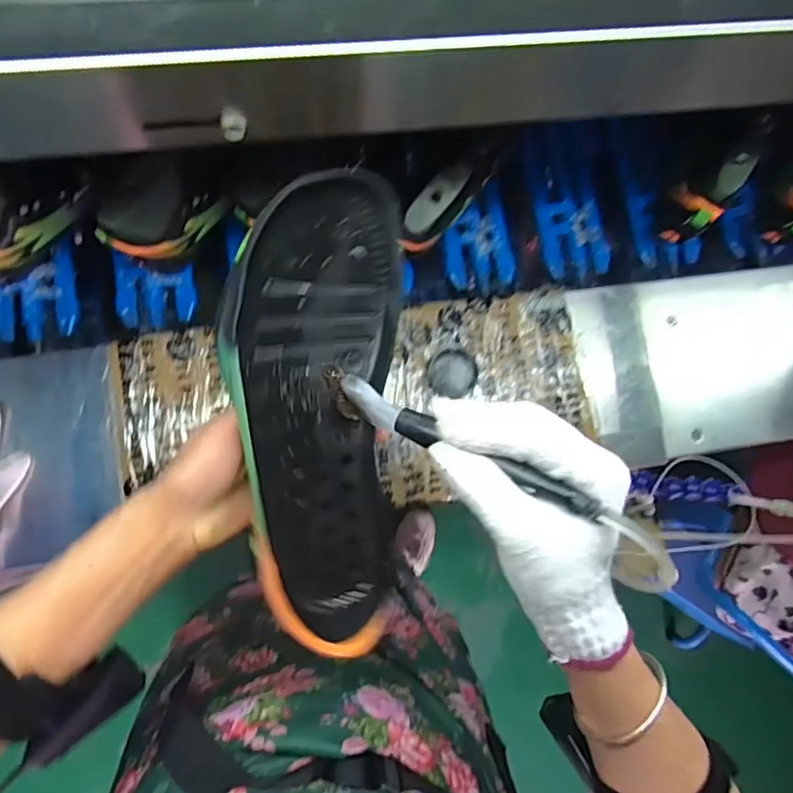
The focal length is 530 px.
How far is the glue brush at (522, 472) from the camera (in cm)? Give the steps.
Opposite edges: (328, 370), (678, 579)
True size across the view: about 22.1 cm
Apparent size = sqrt((678 - 328)^2 + (579 - 370)^2) = 408 px
Distance from the camera = focal length * true size / apparent size = 530 * 22.1 / 408 = 28.7 cm
